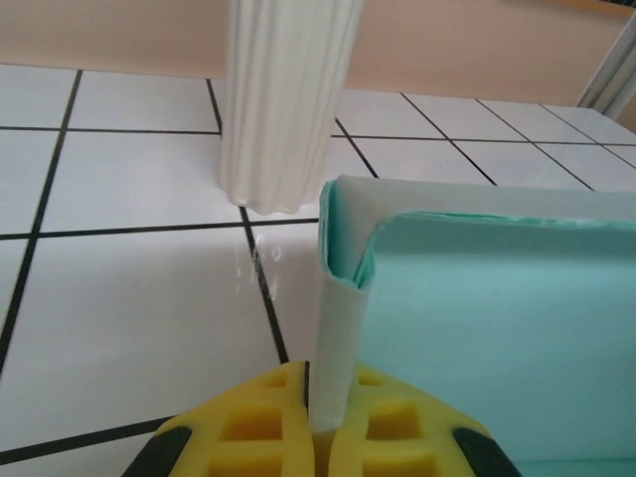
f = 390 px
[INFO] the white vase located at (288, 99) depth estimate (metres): 0.178
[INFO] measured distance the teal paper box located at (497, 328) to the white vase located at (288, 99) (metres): 0.128
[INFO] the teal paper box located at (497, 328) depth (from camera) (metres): 0.113
